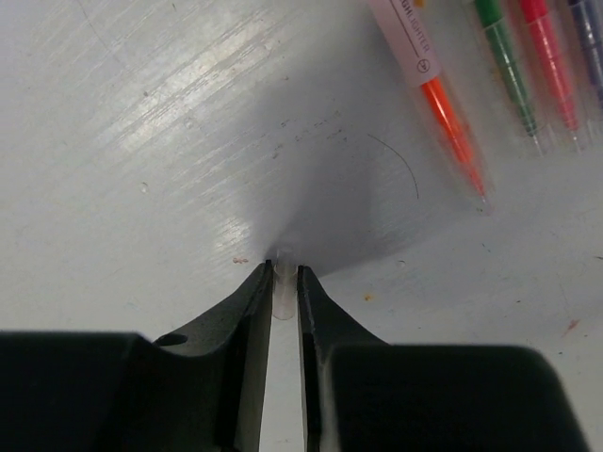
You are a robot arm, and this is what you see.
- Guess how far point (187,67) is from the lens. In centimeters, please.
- 11.3 cm.
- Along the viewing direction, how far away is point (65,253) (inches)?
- 6.0 in.
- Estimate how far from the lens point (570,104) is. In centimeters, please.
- 11.2 cm.
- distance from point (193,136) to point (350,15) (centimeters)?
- 6.2 cm.
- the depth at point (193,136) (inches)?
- 4.9 in.
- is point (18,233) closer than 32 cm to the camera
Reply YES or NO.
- YES.
